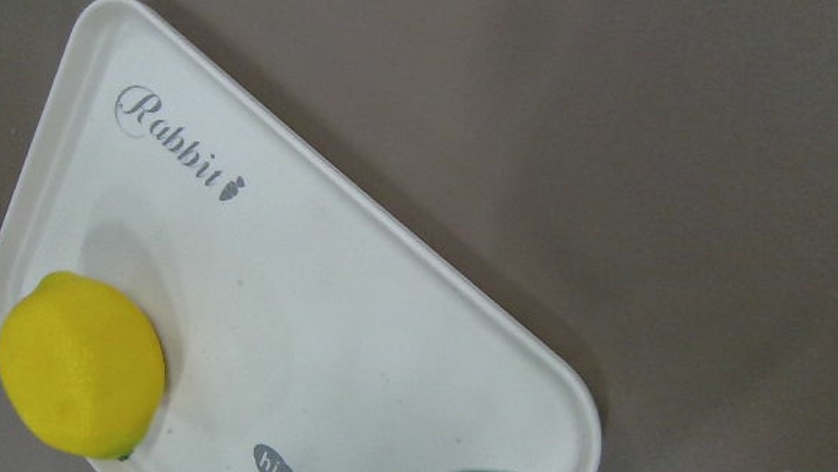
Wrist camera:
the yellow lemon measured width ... 76 mm
